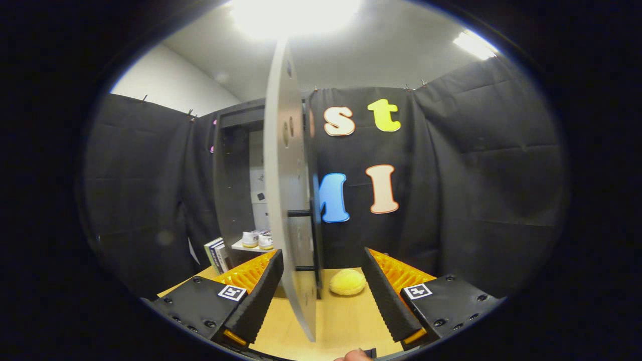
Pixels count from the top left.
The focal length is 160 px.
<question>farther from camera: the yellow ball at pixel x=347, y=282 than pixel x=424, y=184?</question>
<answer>No</answer>
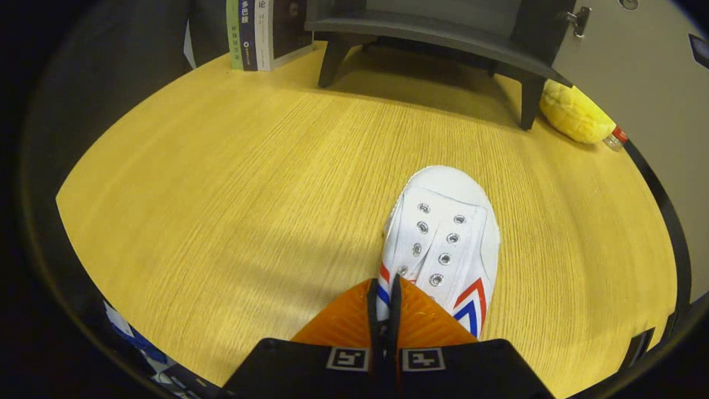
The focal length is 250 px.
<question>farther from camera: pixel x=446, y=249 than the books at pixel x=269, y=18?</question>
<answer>No</answer>
